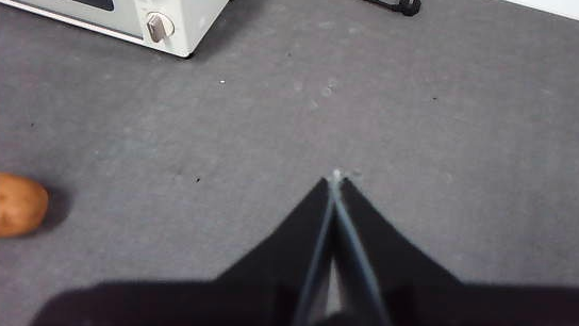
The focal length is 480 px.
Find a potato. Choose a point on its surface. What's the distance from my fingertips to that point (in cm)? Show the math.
Where the fingertips would meet: at (336, 189), depth ≈ 13.4 cm
Potato: at (14, 204), depth ≈ 46.3 cm
Ahead = object depth − fingertip depth = 46.3 − 13.4 = 32.9 cm
Right of the fingertips ≈ -31.0 cm
Down from the fingertips ≈ 7.8 cm
Straight-line distance = √(ahead² + right² + down²) = √(32.9² + (-31.0)² + 7.8²) = 45.9 cm
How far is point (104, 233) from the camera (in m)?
0.509
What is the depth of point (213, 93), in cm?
64.7
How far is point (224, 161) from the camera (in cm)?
58.3
